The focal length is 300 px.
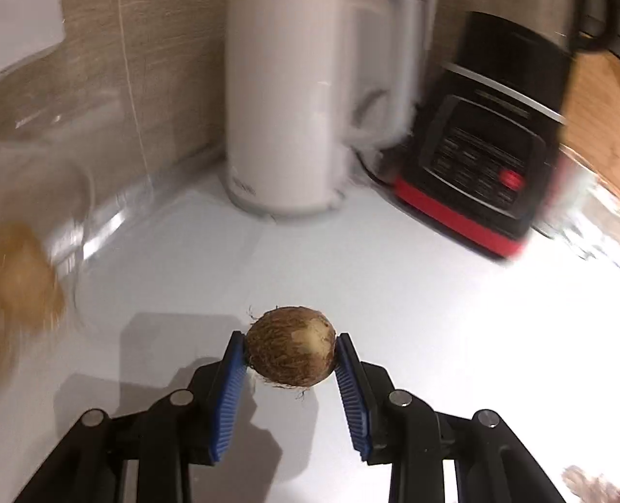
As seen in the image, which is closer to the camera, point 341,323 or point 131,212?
point 341,323

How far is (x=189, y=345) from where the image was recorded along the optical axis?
196 millimetres

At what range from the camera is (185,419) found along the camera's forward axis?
6.4 cm

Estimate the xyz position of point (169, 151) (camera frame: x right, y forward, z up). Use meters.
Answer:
(-0.168, 0.320, 0.125)

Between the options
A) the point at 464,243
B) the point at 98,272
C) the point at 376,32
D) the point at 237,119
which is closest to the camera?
the point at 376,32

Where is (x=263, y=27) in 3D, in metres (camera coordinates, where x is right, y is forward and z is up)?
(-0.034, 0.194, 0.187)

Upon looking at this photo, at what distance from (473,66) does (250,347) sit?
1.108 ft

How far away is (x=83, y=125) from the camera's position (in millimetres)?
203

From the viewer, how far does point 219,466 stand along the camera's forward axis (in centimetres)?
13.9

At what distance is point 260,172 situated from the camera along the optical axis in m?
0.293

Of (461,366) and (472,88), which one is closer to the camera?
(461,366)

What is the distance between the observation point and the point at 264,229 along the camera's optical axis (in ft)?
0.945

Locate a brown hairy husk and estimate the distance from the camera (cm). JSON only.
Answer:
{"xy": [291, 354], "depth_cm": 9.4}

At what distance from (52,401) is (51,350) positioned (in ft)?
0.156

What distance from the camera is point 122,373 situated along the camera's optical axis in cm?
17.1

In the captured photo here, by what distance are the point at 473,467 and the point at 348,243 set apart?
24.1 cm

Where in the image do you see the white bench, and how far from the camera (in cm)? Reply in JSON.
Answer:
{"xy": [439, 306], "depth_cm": 24.2}

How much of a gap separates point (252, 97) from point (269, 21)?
0.251 feet

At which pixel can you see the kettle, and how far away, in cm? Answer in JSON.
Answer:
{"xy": [280, 98], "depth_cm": 23.7}

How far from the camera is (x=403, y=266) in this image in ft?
0.891
